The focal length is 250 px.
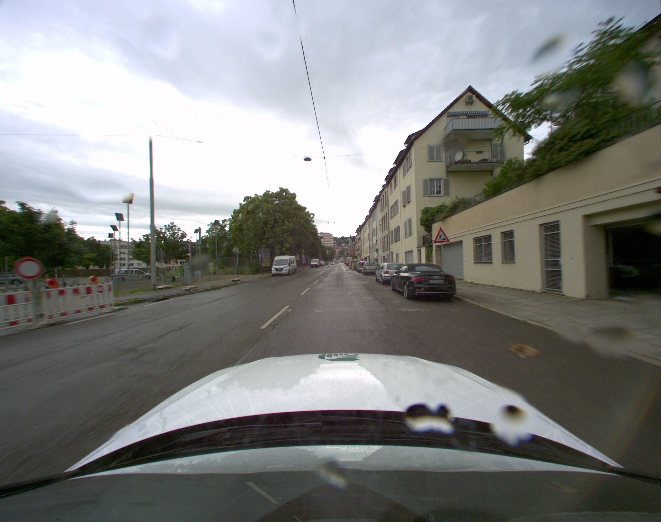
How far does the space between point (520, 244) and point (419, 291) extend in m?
4.91

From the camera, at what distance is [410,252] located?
2670 cm

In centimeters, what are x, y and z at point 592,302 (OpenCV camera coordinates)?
(725, 120, 696)

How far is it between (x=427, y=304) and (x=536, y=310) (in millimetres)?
2899

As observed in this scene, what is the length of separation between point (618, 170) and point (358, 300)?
8.19 m

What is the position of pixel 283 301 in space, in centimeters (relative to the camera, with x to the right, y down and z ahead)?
(-198, 160, 944)

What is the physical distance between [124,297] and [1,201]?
6346 cm

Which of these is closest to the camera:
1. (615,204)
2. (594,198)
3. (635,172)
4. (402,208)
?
(635,172)

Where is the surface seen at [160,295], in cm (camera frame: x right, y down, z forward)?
(-877, 177, 1239)

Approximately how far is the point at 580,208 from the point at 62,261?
103 ft

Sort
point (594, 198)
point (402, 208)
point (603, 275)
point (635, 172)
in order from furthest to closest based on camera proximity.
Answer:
point (402, 208)
point (603, 275)
point (594, 198)
point (635, 172)

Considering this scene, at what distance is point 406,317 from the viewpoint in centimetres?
648

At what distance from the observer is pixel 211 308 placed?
8.65 m

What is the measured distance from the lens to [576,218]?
25.3ft

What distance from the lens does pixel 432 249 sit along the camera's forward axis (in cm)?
2021

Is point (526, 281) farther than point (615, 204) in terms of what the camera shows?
Yes

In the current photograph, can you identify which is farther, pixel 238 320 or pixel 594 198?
pixel 594 198

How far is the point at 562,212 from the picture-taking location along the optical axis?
8200mm

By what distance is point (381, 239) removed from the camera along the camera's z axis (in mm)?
44101

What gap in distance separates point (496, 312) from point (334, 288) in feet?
26.2

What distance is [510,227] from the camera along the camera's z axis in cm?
1071

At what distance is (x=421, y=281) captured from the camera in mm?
9068

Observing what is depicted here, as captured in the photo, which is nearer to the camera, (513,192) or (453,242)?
(513,192)
